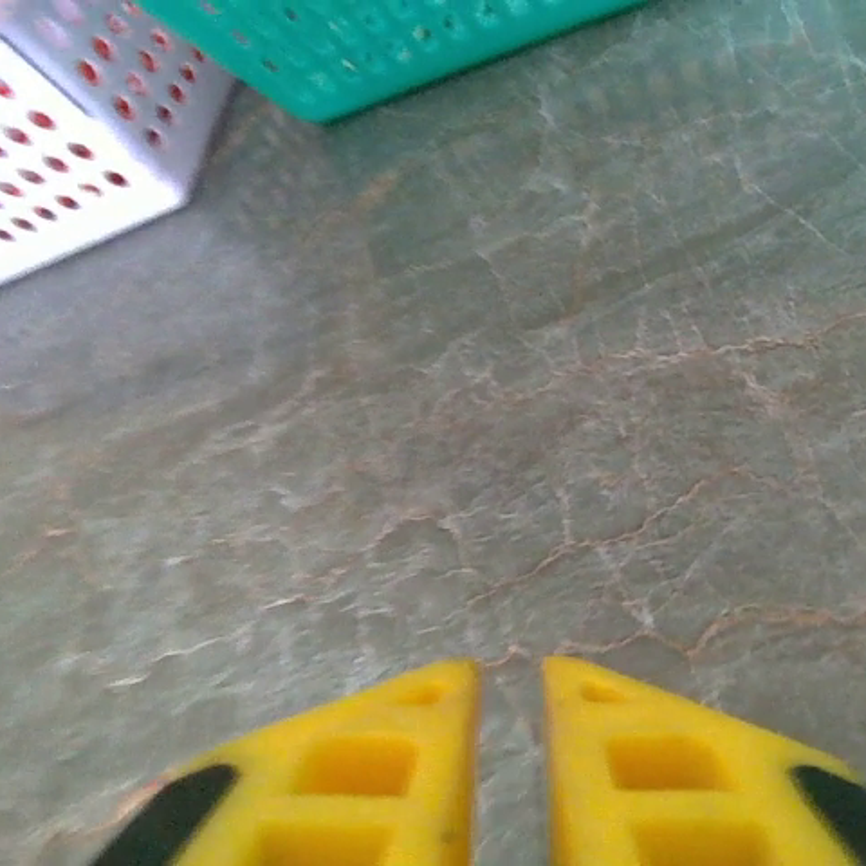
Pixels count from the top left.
To land the fingertips on the white basket at pixel <73, 121>, translate the gripper 16 cm left, 6 cm up and 20 cm forward.
Relative to my fingers, the teal basket at pixel <329, 58> is on my left.
The estimated depth of the teal basket at pixel <329, 58> from the camera is 23 cm.
